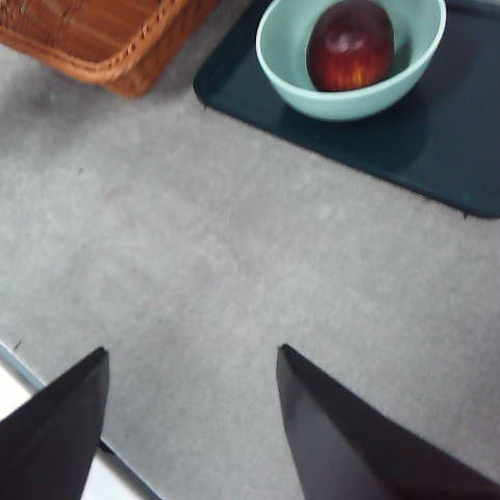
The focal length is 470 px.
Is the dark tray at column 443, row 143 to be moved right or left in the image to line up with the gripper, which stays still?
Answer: left
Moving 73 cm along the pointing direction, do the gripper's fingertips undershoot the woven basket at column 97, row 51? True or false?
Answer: False
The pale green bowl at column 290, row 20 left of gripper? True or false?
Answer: False
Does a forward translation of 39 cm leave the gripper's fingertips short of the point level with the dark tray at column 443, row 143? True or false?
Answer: False
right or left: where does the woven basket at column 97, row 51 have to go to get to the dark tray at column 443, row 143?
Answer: right
